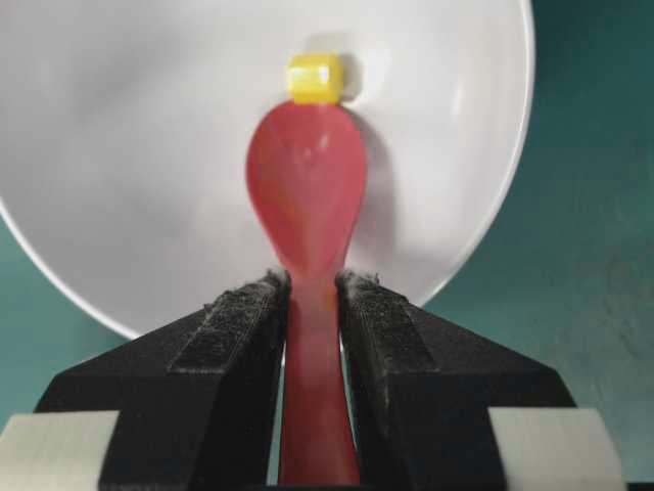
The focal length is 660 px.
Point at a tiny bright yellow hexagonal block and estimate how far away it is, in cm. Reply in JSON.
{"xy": [315, 77], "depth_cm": 20.6}
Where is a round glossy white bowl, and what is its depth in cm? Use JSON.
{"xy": [123, 153], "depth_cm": 21.6}
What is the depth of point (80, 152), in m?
0.207
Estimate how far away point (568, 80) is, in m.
0.208
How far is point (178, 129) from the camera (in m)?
0.225
